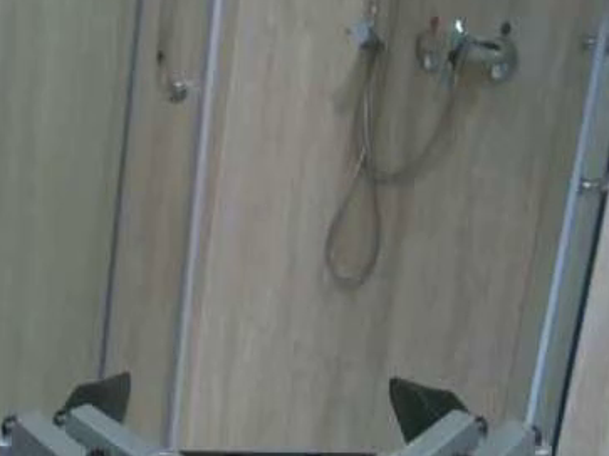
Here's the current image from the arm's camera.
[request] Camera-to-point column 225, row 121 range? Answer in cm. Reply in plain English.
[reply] Point column 225, row 121 is at a depth of 144.4 centimeters.
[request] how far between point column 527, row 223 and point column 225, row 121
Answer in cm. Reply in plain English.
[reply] Point column 527, row 223 and point column 225, row 121 are 74.6 centimeters apart.
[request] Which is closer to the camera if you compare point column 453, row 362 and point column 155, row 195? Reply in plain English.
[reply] From the camera's viewpoint, the closer of point column 453, row 362 and point column 155, row 195 is point column 155, row 195.
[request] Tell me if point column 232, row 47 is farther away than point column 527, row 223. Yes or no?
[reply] Yes
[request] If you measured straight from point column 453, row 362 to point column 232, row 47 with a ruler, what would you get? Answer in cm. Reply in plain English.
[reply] The segment joining point column 453, row 362 and point column 232, row 47 has a length of 79.2 centimeters.
